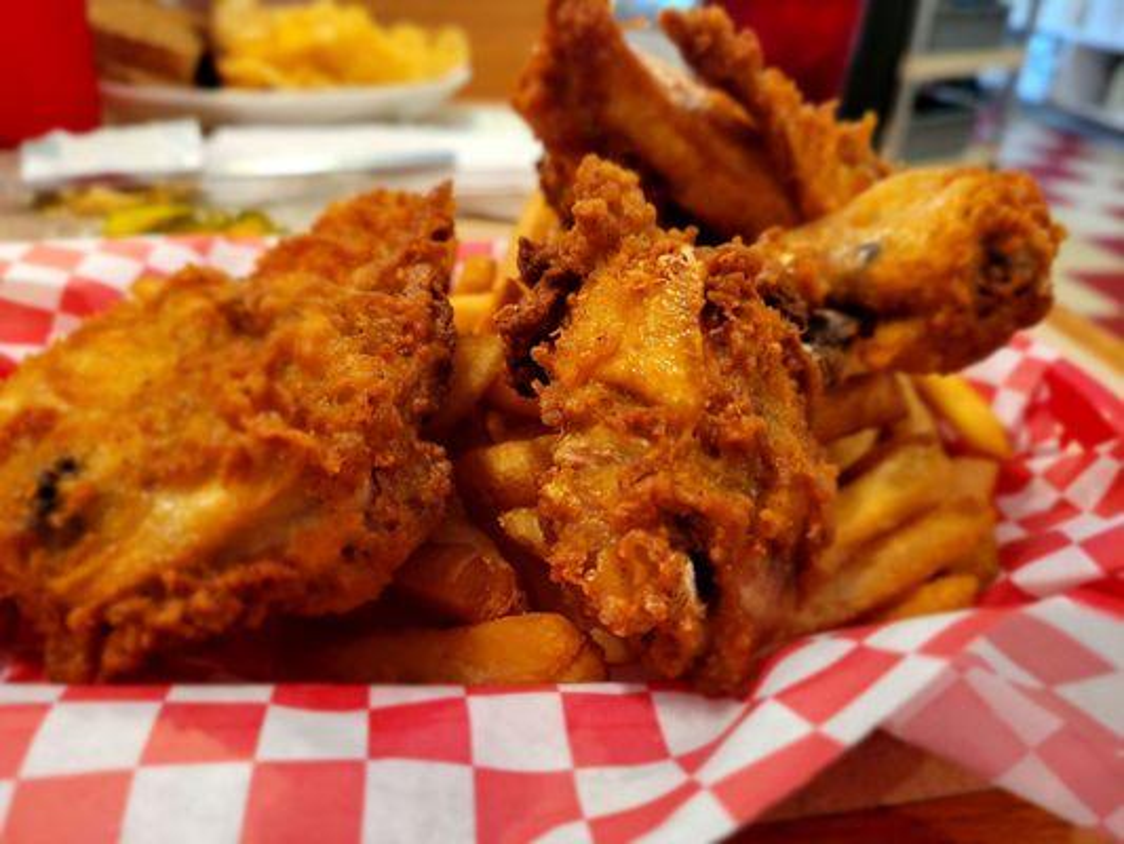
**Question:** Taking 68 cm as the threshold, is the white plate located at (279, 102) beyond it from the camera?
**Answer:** Yes.

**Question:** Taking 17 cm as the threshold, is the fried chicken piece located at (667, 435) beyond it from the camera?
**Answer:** Yes.

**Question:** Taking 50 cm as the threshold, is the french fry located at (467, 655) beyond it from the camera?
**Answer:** No.

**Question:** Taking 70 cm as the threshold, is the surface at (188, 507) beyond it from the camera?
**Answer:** No.

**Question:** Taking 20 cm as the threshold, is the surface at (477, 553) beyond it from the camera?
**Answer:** Yes.

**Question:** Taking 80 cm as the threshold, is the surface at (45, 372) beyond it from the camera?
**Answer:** No.

